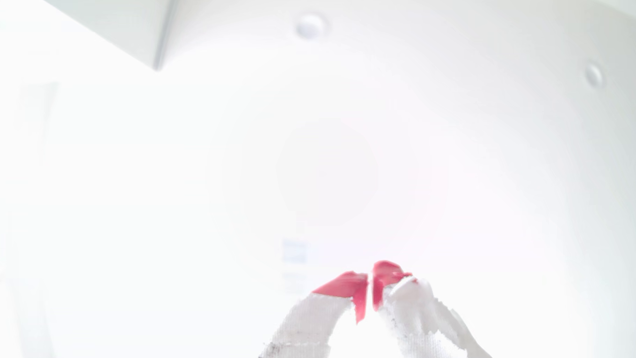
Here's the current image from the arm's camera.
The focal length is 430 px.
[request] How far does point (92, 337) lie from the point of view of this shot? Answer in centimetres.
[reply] About 21.6 centimetres.
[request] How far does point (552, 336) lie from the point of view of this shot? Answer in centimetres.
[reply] About 21.6 centimetres.
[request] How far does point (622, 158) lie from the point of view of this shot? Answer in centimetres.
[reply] About 21.6 centimetres.
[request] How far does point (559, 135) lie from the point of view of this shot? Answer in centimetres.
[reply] About 21.7 centimetres.
